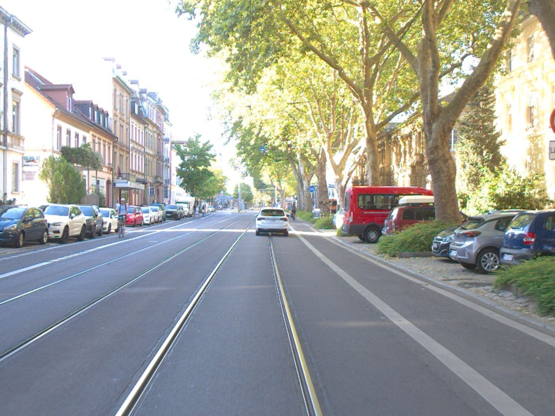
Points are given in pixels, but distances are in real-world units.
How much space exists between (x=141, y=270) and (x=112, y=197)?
57646mm

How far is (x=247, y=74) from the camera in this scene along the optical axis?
32981mm

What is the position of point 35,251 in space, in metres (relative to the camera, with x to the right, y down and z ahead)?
(-8.62, 1.47, 23.78)

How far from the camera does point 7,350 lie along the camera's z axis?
7.11m

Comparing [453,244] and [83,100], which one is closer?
[453,244]

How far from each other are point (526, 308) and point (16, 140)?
37339 millimetres

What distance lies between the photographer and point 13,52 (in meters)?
41.2

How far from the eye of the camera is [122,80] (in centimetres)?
7764

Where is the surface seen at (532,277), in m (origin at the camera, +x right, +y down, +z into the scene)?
(4.32, 1.13, 11.41)

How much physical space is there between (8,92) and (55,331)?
35.9m

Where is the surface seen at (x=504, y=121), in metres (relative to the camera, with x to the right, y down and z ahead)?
(15.61, -5.65, 46.26)

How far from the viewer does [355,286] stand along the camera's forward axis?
527 inches

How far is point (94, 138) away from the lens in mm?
63391

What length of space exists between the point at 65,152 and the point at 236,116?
17.8 metres

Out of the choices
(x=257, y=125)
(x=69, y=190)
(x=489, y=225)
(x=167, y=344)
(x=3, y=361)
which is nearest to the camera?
(x=3, y=361)

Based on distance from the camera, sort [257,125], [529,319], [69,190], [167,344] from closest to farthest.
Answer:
[167,344] < [529,319] < [69,190] < [257,125]

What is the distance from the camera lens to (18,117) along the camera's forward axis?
139 feet

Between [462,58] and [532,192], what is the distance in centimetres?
787

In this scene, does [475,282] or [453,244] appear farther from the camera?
[453,244]

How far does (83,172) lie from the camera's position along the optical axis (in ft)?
194

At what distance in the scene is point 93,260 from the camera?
18.8 m

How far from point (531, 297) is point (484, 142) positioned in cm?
3128

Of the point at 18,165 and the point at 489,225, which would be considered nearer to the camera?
the point at 489,225
